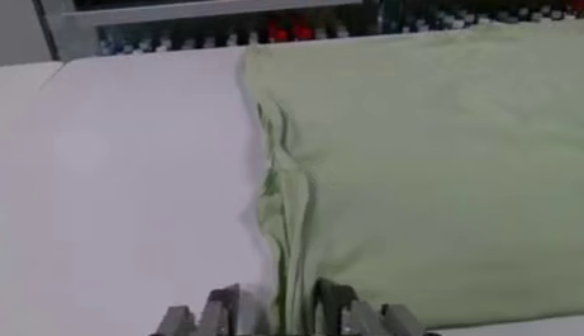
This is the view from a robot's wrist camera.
Is the surface at (x=157, y=145) in front of the surface at (x=568, y=277), as seen from the camera? (yes/no)
No
the camera and the surface at (x=133, y=198) less than 7.5in apart? (yes/no)
No
Can you tell how far the surface at (x=176, y=219) is from the camera, in inches?
About 12in from the camera.
depth from camera for the surface at (x=433, y=240)
Use inches.
Looks like 11in.
Distance, the surface at (x=133, y=198) to the surface at (x=157, y=145), in inches?
3in or so.
Quick check: how far is the surface at (x=433, y=240) from the surface at (x=166, y=270), in inches?
7in
